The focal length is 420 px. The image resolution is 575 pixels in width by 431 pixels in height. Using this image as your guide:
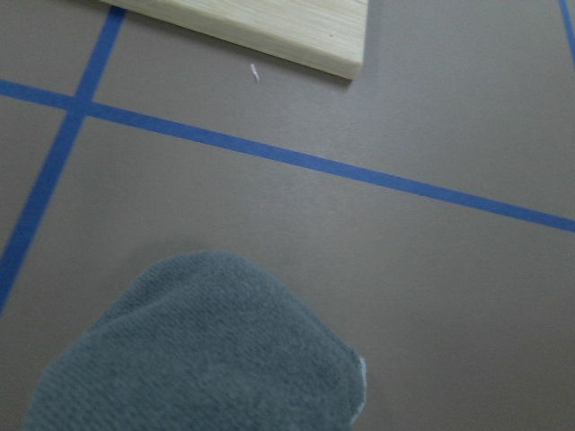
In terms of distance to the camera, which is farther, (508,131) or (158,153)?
(508,131)

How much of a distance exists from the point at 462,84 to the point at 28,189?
321 millimetres

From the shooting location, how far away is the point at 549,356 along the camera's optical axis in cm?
26.8

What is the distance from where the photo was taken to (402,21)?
35.4 centimetres

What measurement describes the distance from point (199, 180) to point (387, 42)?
202 mm

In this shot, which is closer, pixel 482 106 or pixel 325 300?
pixel 325 300

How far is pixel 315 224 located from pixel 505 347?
0.142 meters

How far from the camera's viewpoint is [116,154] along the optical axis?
9.07 inches

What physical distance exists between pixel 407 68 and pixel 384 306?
19.6cm

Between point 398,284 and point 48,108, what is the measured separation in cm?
22.5

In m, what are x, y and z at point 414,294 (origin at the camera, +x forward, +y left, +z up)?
(0.254, -0.077, -0.049)

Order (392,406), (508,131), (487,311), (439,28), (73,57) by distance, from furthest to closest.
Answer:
(439,28) → (508,131) → (487,311) → (73,57) → (392,406)

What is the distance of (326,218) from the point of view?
10.06 inches

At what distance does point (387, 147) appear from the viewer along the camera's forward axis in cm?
29.3

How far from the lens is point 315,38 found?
0.292 metres

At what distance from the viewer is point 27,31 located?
243mm

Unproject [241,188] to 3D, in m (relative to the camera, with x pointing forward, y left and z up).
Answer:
(0.246, 0.028, 0.015)

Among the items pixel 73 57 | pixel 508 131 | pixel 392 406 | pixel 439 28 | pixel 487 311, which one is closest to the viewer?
pixel 392 406

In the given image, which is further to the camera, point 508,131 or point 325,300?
point 508,131

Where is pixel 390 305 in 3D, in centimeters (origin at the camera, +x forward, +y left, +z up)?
(24.6, -6.0, -5.4)

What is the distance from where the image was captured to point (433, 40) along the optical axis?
356 millimetres

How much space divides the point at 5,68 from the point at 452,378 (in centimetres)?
30.8

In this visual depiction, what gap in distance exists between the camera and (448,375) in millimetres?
241
